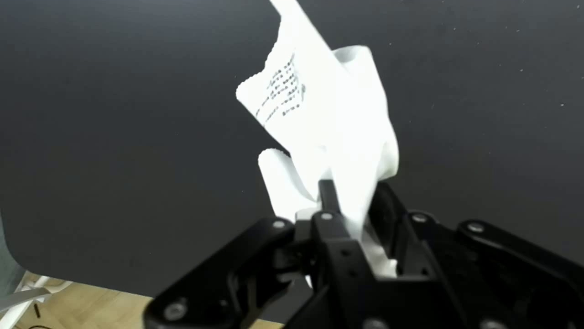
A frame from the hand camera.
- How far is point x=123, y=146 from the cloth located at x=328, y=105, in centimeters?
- roughly 39.0cm
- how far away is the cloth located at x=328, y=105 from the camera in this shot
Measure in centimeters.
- Estimated at 16.6cm.
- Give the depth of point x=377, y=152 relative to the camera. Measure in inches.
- Estimated at 6.3in.
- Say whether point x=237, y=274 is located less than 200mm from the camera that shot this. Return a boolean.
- true
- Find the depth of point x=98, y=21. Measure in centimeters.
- Depth: 42.4cm.
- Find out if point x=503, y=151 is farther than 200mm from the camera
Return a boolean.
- true
